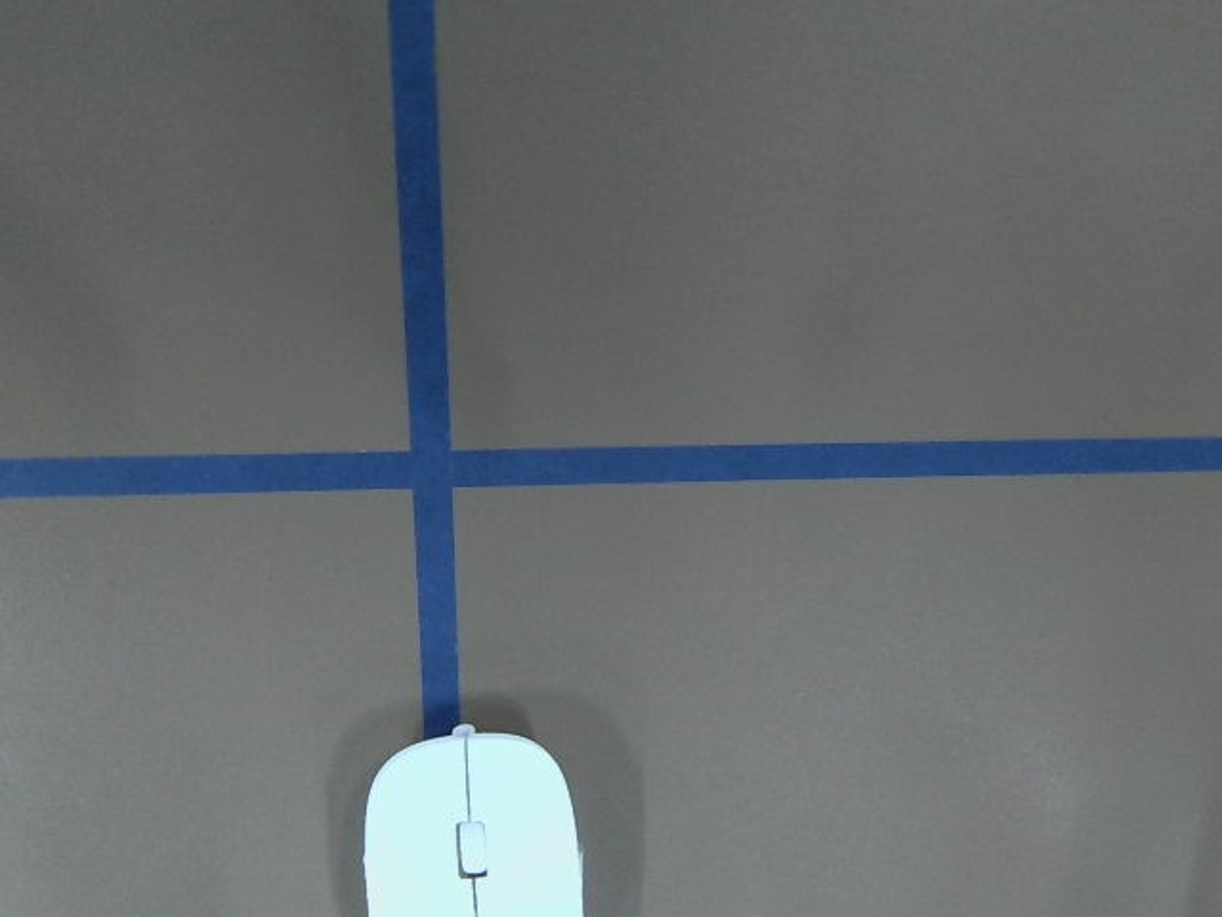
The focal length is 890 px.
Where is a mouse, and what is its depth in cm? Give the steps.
Location: (468, 812)
Opposite edges: (365, 820), (575, 820)
Size in pixels = 575 - 365 = 210 px
Actual size ≈ 5.5 cm
Distance from the camera = focal length × actual size / size in pixels = 890 × 5.5 / 210 = 23.3 cm
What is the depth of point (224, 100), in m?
0.194
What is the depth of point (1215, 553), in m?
0.258
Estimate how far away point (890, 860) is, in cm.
27.4
